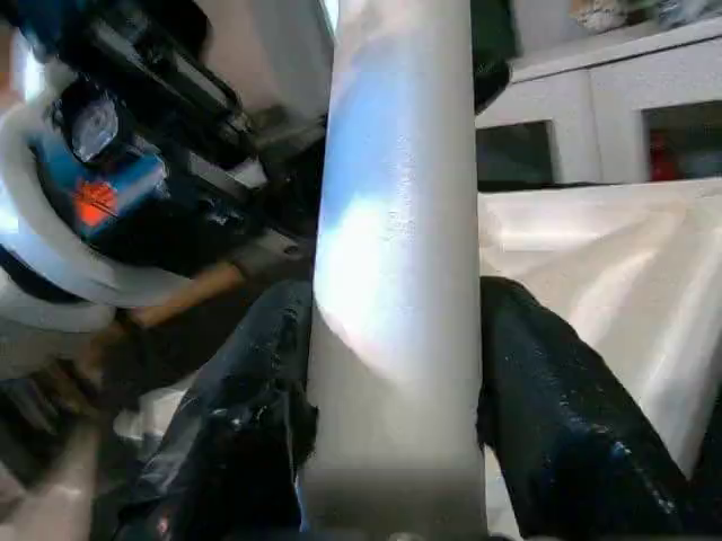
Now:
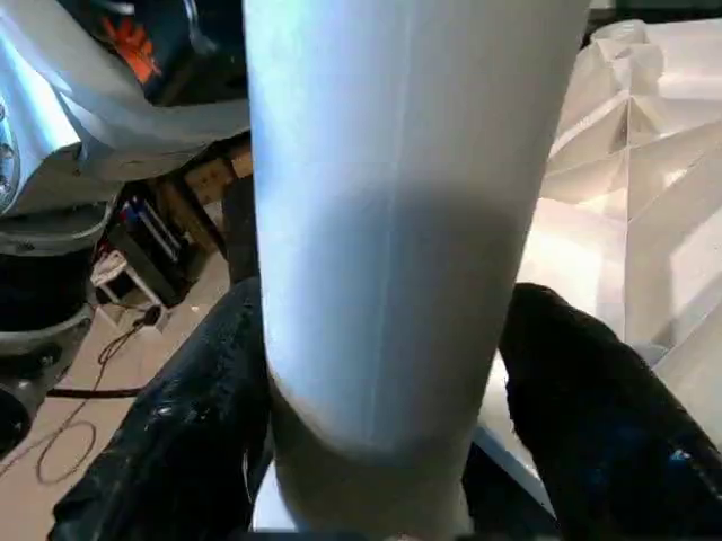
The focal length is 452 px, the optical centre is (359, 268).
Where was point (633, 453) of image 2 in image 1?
on the gripper
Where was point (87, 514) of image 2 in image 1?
on the gripper
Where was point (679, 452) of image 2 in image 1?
on the gripper
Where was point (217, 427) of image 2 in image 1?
on the gripper
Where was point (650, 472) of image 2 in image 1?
on the gripper
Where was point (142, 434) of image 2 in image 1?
on the gripper
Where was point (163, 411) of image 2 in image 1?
on the gripper
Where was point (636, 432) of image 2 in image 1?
on the gripper
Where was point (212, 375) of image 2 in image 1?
on the gripper
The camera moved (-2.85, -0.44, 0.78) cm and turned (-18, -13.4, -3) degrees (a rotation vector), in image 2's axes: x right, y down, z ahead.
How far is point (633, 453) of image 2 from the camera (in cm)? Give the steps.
Match in image 1: it moves with the camera, so can't triangulate
Depth ≈ 6.1 cm
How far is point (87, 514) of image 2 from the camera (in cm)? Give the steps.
Match in image 1: it moves with the camera, so can't triangulate
Depth ≈ 5.0 cm
